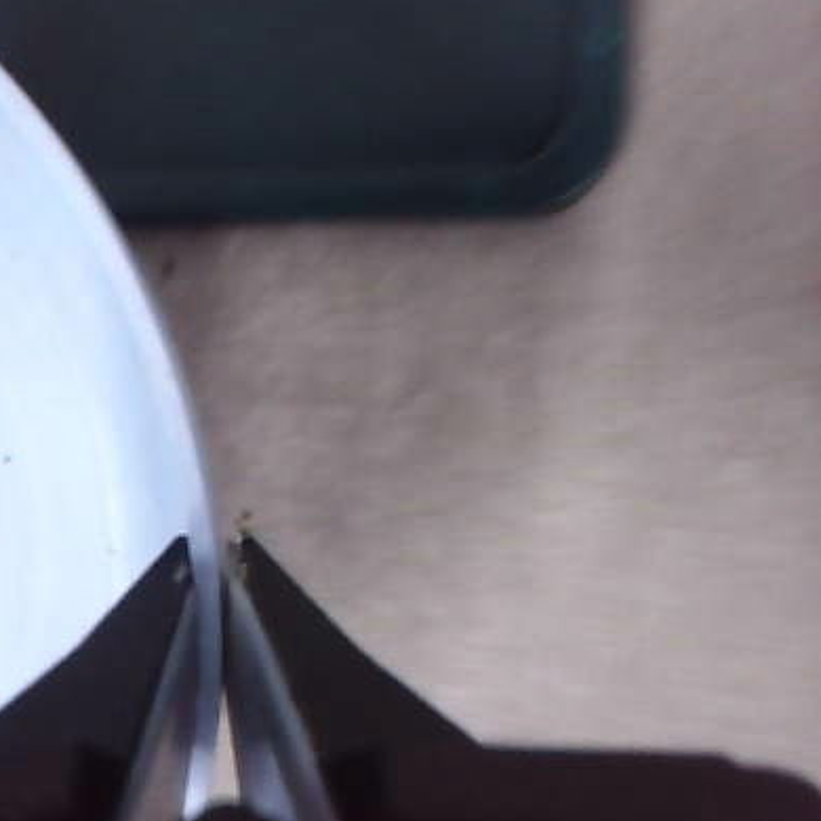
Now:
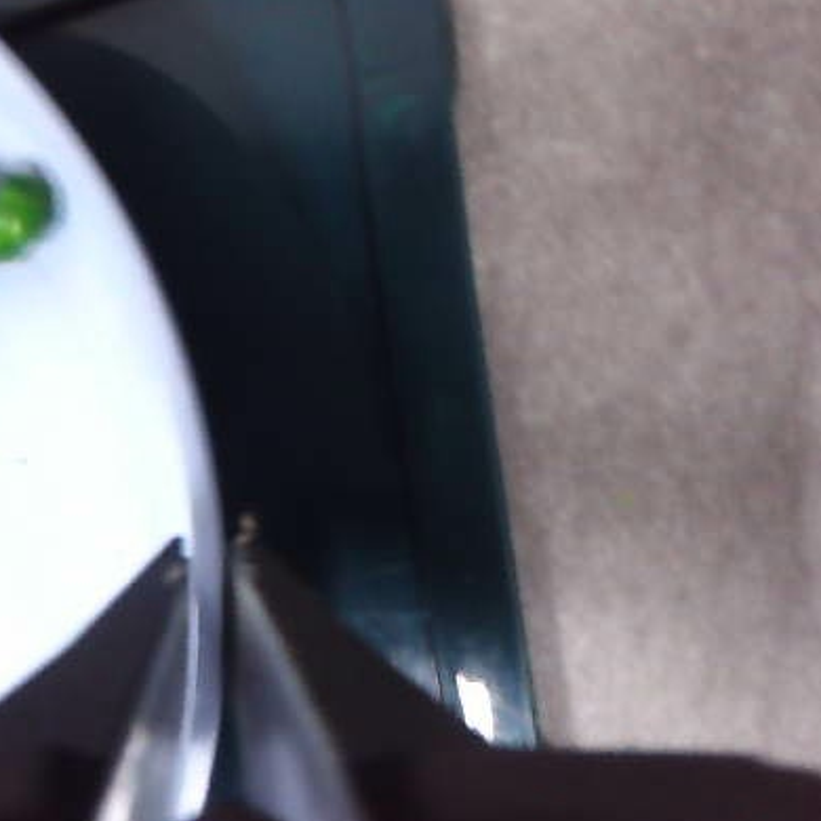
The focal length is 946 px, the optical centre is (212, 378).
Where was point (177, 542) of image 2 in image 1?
on the gripper
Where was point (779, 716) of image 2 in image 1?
[769, 54]
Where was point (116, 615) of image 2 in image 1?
on the gripper
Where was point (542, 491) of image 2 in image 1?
out of view
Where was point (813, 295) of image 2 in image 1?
out of view
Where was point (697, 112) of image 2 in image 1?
out of view
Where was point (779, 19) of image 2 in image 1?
out of view
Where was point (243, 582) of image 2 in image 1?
on the gripper
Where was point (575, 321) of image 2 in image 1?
out of view
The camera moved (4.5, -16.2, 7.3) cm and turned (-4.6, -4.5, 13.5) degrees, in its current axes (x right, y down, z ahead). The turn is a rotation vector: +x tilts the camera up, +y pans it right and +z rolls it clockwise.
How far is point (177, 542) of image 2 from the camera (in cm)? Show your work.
In image 1: it moves with the camera, so can't triangulate
Depth ≈ 12.8 cm
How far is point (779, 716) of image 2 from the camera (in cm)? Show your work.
In image 1: (769, 54)
Lens distortion: small
Corrected for the turn = (769, 54) rotated by (4.6, 4.5, -13.5) degrees = (787, -195)
Shift in y = -195 − 716 = -911 px
Pixels from centre = -195 − 378 = -573 px
Depth = (focal length × move down − pixels from centre × move ahead) ÷ shift = (946 × (-16.2) − (-573) × 7.3) ÷ (-911) = (-15325.2 − (-4182.9)) ÷ (-911) = -11142.3 ÷ (-911) = 12.2 cm
